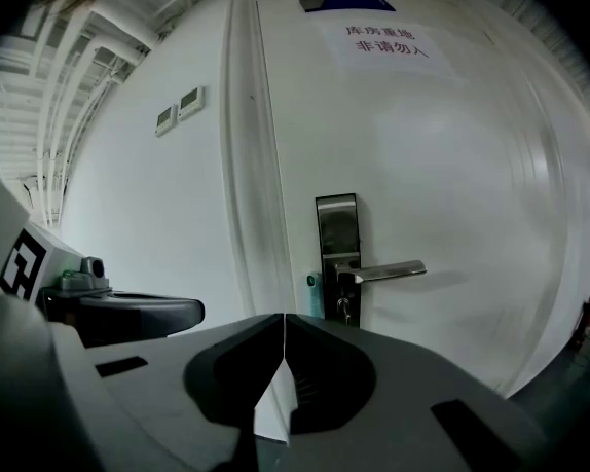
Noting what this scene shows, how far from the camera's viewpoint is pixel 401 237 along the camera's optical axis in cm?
25.6

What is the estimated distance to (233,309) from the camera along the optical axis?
1.101ft

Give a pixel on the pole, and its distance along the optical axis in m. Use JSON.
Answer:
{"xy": [315, 291], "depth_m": 0.287}

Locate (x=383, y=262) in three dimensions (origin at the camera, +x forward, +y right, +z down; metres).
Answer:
(0.265, 0.164, 0.050)

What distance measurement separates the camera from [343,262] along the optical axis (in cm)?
27.1

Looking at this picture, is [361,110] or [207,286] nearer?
[361,110]

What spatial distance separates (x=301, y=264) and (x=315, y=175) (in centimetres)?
16.9

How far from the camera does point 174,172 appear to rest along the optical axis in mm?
340

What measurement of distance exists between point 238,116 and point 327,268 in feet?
1.194

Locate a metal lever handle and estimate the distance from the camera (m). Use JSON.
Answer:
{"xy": [376, 271], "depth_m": 0.261}

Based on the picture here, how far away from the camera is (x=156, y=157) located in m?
0.356

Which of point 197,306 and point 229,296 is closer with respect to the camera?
point 197,306

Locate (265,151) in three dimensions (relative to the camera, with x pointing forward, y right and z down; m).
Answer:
(0.278, -0.057, -0.166)

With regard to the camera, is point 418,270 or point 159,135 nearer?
point 418,270

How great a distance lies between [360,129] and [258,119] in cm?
20.5

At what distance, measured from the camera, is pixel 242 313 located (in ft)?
1.083

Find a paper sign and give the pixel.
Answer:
(386, 44)

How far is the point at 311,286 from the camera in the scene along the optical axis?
28.9 cm

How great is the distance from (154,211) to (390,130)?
0.641 m

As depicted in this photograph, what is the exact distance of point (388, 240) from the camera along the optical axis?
0.856 feet
